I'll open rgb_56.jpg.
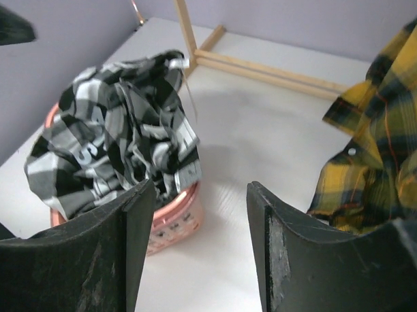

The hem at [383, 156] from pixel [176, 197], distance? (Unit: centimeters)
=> 29.3
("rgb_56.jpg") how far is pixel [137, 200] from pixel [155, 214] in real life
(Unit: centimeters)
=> 20.8
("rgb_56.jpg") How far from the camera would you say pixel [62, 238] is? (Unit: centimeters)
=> 6.9
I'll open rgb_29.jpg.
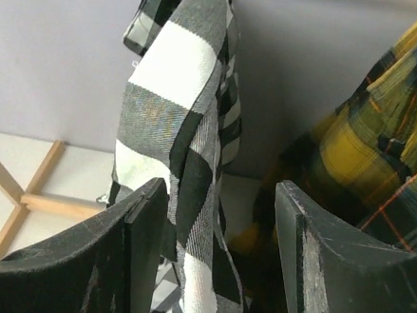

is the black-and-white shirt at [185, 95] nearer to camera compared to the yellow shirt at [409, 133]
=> Yes
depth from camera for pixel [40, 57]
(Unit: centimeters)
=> 56.9
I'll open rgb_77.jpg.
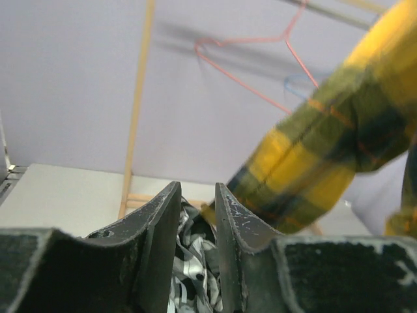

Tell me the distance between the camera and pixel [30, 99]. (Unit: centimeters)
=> 62.3
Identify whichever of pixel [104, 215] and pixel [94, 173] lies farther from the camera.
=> pixel [94, 173]
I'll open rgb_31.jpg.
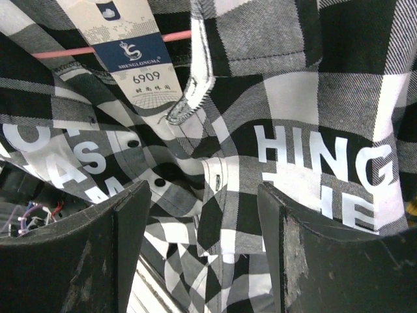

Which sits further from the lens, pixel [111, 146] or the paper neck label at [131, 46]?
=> pixel [111, 146]
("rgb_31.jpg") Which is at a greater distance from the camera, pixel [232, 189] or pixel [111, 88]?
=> pixel [232, 189]
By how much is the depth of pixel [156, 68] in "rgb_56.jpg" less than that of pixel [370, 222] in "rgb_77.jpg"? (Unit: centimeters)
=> 53.3
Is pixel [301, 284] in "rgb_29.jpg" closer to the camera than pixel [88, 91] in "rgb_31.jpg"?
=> Yes
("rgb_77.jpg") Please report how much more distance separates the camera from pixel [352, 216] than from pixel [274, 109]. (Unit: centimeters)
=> 18.7
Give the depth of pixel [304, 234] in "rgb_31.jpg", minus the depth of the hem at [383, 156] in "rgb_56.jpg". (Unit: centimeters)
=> -29.8
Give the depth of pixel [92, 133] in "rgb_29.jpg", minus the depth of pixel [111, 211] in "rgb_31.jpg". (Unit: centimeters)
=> 61.3
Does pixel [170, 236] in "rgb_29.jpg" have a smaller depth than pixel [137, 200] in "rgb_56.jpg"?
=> No
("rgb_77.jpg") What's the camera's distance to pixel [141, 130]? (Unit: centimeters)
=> 71.8
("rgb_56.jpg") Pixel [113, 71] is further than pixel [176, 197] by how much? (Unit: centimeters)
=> 11.6
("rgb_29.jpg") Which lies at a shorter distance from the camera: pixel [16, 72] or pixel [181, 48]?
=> pixel [181, 48]
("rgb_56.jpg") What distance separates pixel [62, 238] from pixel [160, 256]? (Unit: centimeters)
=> 42.5
